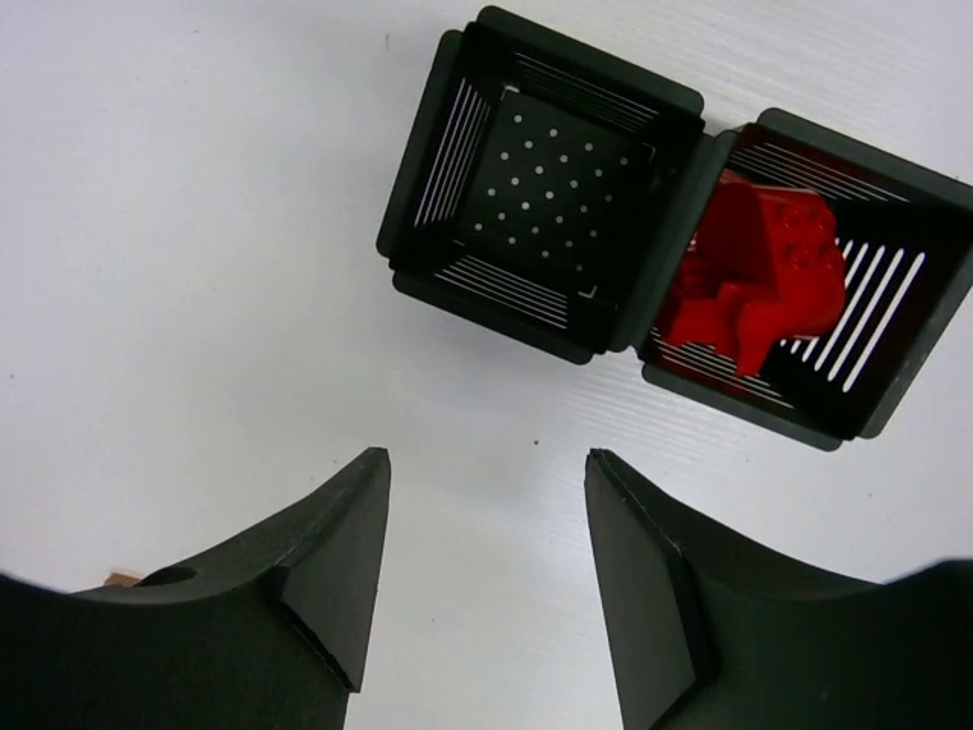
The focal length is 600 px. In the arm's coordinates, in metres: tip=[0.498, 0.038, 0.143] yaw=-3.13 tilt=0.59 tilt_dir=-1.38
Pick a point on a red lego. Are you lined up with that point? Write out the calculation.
Red lego: at (757, 282)
Where the gripper would land: (526, 330)
Error right in the picture ≈ 0.089 m
Error up in the picture ≈ 0.034 m
Picture right, in the arm's axes = (cos(yaw), sin(yaw)) = (cos(-3.13), sin(-3.13)) = (-1.000, -0.012)
Picture up, in the arm's axes = (-sin(yaw), cos(yaw)) = (0.012, -1.000)
Move = error right · picture right + error up · picture up = 0.089 · (-1.000, -0.012) + 0.034 · (0.012, -1.000) = (-0.089, -0.035) m
Goal = tip + move = (0.498, 0.038) + (-0.089, -0.035) = (0.409, 0.003) m
Distance to move = √((-0.089)² + (-0.035)²) = 0.096 m
Lined up (within 0.02 m)? 0.096 ≥ 0.02, so no
